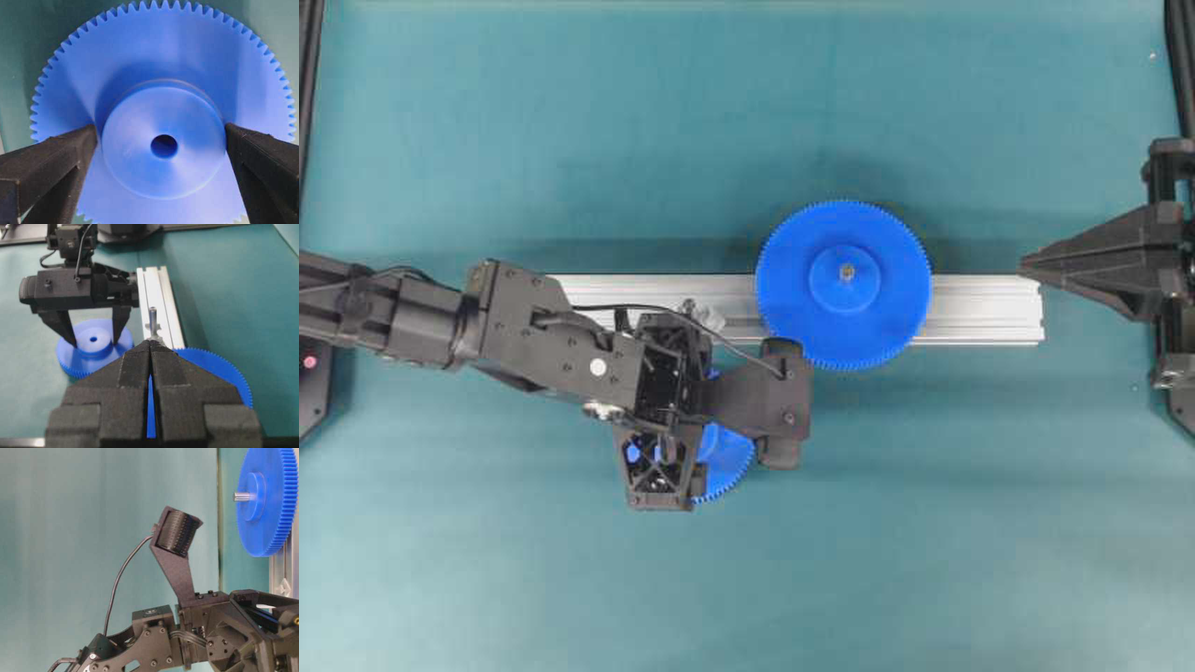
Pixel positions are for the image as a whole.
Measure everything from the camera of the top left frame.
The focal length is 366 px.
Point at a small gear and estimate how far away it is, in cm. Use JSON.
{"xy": [160, 117], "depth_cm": 16.0}
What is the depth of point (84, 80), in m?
0.163
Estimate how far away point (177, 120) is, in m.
0.160
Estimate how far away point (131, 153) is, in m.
0.164
